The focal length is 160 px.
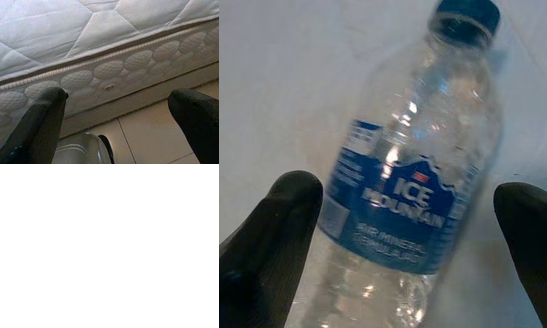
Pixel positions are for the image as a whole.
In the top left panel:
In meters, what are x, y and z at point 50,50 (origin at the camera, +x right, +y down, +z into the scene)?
(-0.094, -0.049, 0.253)

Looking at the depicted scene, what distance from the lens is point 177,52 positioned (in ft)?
1.288

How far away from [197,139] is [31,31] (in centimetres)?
24.4

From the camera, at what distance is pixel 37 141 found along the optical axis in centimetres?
6.0

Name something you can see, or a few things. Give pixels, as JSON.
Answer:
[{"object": "pale tiled floor", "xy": [155, 133]}]

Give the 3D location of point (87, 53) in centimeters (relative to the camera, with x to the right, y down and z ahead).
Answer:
(-3.8, -4.9, 27.7)

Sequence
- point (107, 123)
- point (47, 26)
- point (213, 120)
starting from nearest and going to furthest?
point (213, 120), point (47, 26), point (107, 123)

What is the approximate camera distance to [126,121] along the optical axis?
0.714m

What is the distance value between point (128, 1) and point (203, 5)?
0.155m

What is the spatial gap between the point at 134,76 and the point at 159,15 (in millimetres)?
165

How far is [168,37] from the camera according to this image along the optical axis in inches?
12.98

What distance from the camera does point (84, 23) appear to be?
9.94 inches

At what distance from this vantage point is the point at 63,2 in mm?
241

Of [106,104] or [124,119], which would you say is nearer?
[106,104]

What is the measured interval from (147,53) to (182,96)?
27.0 cm

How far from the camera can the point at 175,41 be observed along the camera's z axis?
1.141ft

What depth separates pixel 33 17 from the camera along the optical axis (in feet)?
0.764

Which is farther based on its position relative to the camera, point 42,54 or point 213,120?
point 42,54
